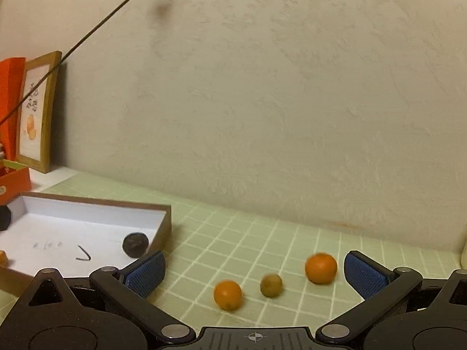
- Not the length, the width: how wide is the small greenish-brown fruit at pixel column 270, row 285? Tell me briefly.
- roughly 28 mm
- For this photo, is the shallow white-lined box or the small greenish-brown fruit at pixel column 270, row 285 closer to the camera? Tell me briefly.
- The small greenish-brown fruit is closer.
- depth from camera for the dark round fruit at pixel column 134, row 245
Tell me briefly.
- Estimated at 337 mm.
